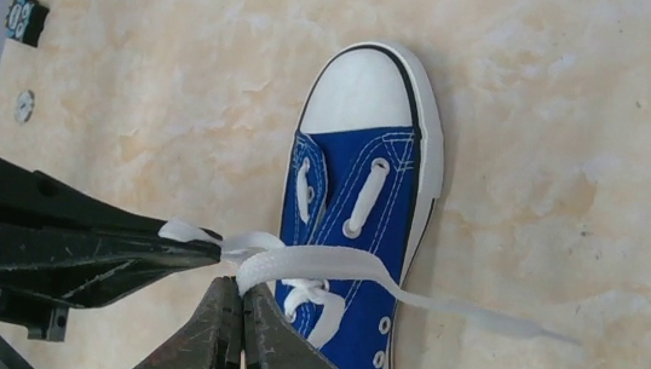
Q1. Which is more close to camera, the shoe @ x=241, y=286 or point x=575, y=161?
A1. shoe @ x=241, y=286

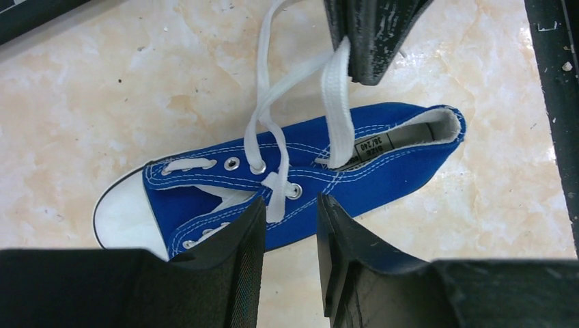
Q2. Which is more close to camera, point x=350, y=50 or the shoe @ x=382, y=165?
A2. point x=350, y=50

